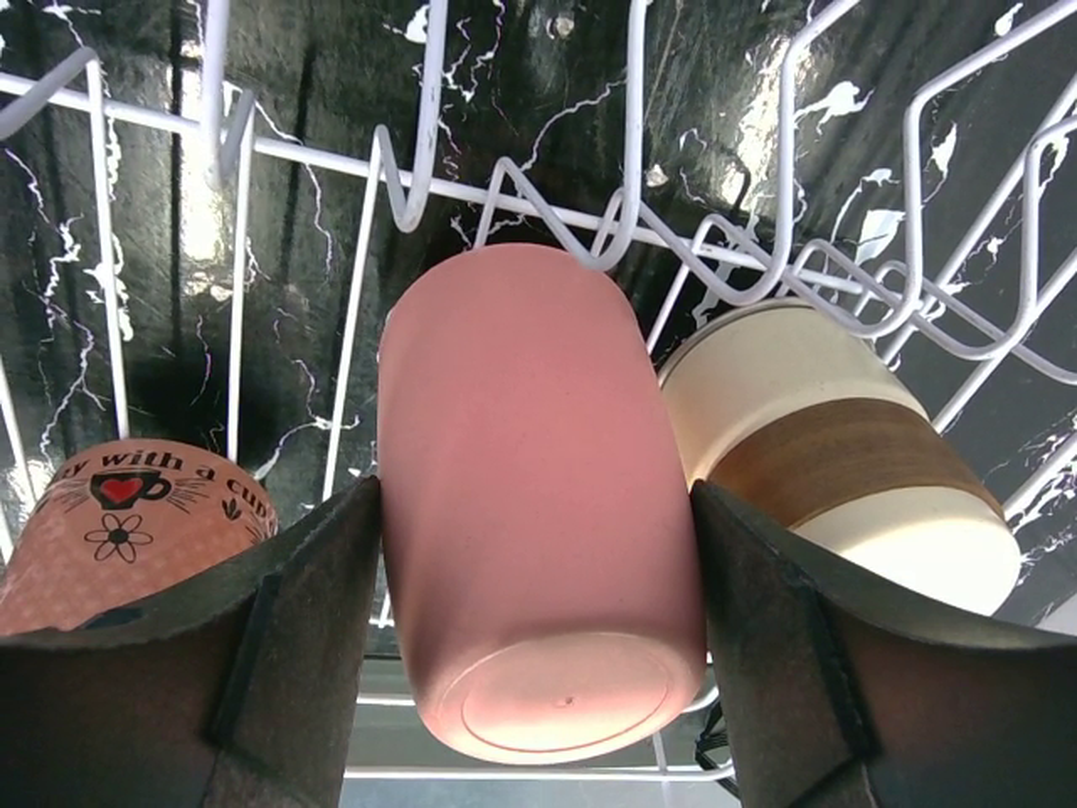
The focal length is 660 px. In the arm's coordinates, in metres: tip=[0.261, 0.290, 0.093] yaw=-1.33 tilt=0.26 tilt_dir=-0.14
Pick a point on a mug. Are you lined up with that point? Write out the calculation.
Mug: at (544, 564)
Where the gripper would land: (537, 496)
Error right in the image ≈ -0.002 m
Error up in the image ≈ 0.019 m (measured in the arm's xy plane; from this camera angle, the point appears below the landing spot)
Image right, in the arm's axes = (cos(yaw), sin(yaw)) = (cos(-1.33), sin(-1.33)) = (0.238, -0.971)
Image up, in the arm's axes = (-sin(yaw), cos(yaw)) = (0.971, 0.238)
Move = error right * image right + error up * image up = -0.002 * (0.238, -0.971) + 0.019 * (0.971, 0.238) = (0.018, 0.006) m
Target = tip + move = (0.261, 0.290) + (0.018, 0.006) = (0.279, 0.296) m
Length of the move = sqrt(0.018^2 + 0.006^2) = 0.019 m
Lined up (within 0.02 m)? 0.019 < 0.02, so yes
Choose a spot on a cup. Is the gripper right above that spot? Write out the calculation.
Cup: at (791, 416)
Where the gripper would land: (537, 496)
Error right in the image ≈ 0.064 m
Error up in the image ≈ 0.007 m
Image right, in the arm's axes = (cos(yaw), sin(yaw)) = (cos(-1.33), sin(-1.33)) = (0.238, -0.971)
Image up, in the arm's axes = (-sin(yaw), cos(yaw)) = (0.971, 0.238)
Move = error right * image right + error up * image up = 0.064 * (0.238, -0.971) + 0.007 * (0.971, 0.238) = (0.022, -0.060) m
Target = tip + move = (0.261, 0.290) + (0.022, -0.060) = (0.283, 0.230) m
Length of the move = sqrt(0.022^2 + (-0.060)^2) = 0.064 m
Lined up (within 0.02 m)? 0.064 >= 0.02, so no
